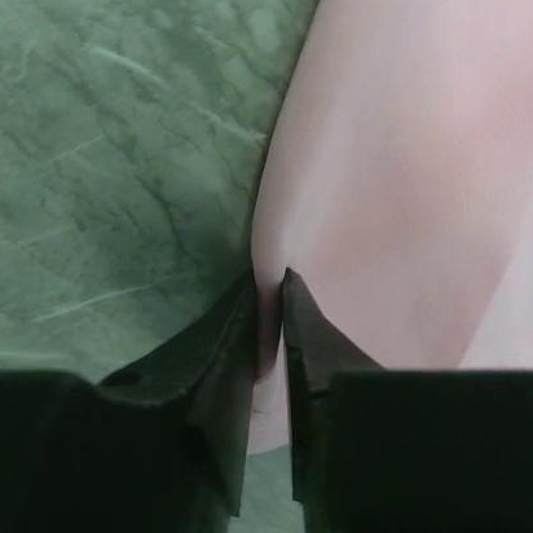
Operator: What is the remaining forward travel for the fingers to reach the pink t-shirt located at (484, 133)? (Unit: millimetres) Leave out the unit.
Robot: 37
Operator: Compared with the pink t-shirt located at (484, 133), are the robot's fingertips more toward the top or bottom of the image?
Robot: bottom
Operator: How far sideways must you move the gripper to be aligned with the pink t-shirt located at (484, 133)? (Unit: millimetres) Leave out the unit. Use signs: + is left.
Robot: -65
